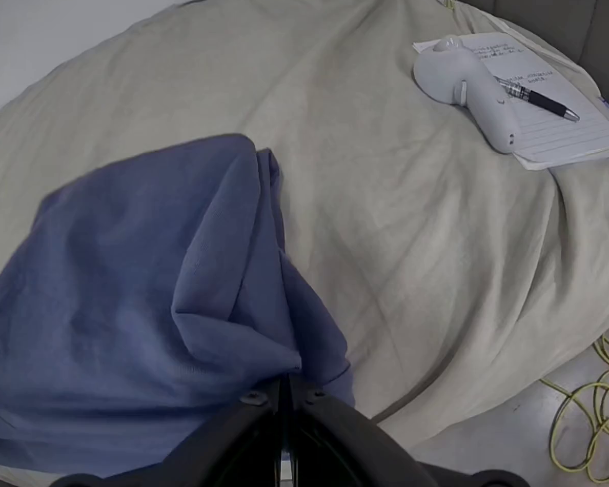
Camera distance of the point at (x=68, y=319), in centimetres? About 13.9 cm.
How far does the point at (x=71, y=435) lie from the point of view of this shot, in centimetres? About 11.1 cm.
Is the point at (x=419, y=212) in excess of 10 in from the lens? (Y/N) N.
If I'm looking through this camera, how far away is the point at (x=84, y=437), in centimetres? About 11.2 cm.
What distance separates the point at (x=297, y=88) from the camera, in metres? About 0.232 m.
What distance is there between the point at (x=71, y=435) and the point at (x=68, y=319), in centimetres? About 7.5 cm.
